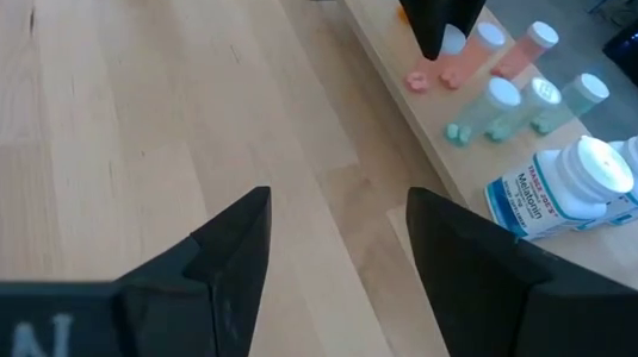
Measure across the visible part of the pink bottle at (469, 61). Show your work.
Real span ≈ 6.5 cm
Opposite edges: (450, 88), (496, 26)
Span in the image = √((496 - 450)² + (88 - 26)²) = 77 px
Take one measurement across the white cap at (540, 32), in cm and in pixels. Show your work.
Real span ≈ 2.6 cm
Opposite edges: (532, 24), (553, 45)
Span in the image = √((553 - 532)² + (45 - 24)²) = 30 px
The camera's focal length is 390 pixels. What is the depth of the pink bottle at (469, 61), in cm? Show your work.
Depth = focal length · real span / span in the image = 390 · 6.5 / 77 = 32.9 cm
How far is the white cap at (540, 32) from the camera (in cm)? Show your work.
Depth = focal length · real span / span in the image = 390 · 2.6 / 30 = 33.8 cm
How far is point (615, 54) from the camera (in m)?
2.320
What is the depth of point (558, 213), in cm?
24.5
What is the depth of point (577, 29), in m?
2.404
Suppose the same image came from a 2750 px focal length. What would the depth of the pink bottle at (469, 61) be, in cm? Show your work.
Depth = focal length · real span / span in the image = 2750 · 6.5 / 77 = 232.1 cm
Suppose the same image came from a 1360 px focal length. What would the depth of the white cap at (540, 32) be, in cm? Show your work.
Depth = focal length · real span / span in the image = 1360 · 2.6 / 30 = 117.9 cm
